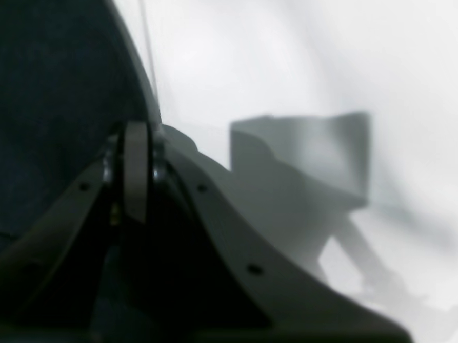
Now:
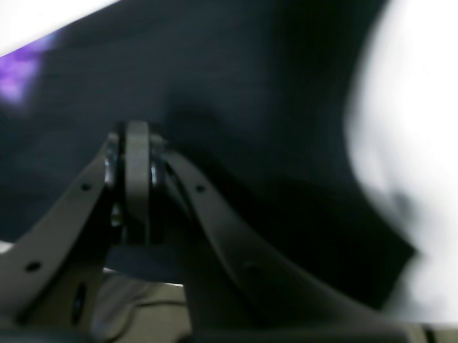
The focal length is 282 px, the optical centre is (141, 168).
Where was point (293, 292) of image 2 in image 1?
on the gripper
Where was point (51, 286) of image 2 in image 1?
on the gripper
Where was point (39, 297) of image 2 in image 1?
on the gripper
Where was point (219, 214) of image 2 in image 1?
on the gripper
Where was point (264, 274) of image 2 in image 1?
on the gripper
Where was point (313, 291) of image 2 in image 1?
on the gripper
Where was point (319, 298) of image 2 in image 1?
on the gripper
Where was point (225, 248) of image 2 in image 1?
on the gripper
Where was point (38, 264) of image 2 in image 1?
on the gripper
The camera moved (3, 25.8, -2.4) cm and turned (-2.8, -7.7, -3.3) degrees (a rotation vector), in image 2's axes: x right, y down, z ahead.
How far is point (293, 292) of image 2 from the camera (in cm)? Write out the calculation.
In image 1: it moves with the camera, so can't triangulate
Depth by eye: about 5.2 cm
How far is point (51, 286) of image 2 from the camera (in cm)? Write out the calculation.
In image 1: it moves with the camera, so can't triangulate
Depth by eye: about 5.4 cm
